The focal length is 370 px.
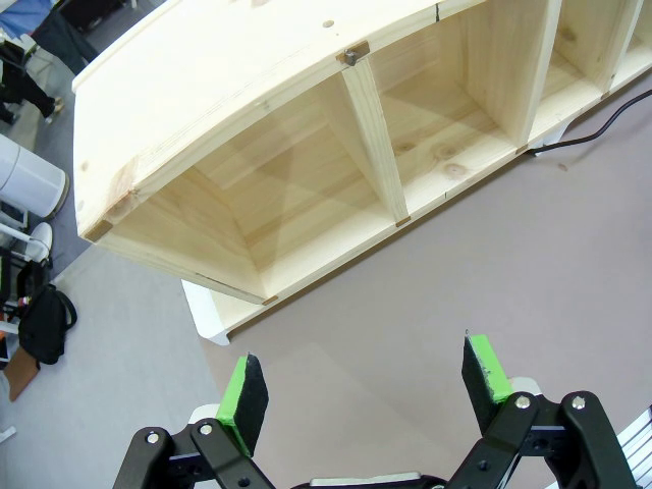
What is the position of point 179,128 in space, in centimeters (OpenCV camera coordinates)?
(-8.6, -7.2, 19.9)

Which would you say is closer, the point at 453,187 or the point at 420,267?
the point at 453,187

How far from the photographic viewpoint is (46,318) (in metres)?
1.71

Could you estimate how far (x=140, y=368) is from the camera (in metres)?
1.59

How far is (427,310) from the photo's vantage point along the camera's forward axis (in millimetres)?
457

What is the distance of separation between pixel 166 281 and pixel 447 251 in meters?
1.53

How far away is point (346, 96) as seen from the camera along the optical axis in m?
0.23

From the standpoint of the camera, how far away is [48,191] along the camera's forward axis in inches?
77.18

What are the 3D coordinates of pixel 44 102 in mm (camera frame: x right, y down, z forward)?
(-2446, -1283, 2352)

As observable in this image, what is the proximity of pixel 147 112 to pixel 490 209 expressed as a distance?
42.9cm

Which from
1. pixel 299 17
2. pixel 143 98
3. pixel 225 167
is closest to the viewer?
pixel 299 17

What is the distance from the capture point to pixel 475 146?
42.8cm

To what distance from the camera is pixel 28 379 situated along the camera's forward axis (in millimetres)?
1846

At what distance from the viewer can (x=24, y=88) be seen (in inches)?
83.67

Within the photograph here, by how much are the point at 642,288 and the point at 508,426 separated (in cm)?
48.7

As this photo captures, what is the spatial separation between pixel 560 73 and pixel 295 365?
1.872 ft

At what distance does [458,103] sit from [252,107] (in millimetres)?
363

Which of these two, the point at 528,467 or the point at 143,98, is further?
the point at 528,467

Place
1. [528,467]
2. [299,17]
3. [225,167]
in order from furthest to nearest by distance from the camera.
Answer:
[225,167]
[528,467]
[299,17]

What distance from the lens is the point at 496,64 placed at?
0.34m

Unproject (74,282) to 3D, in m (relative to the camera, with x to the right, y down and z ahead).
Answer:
(-1.534, 0.200, 1.891)

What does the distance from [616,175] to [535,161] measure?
0.455 ft
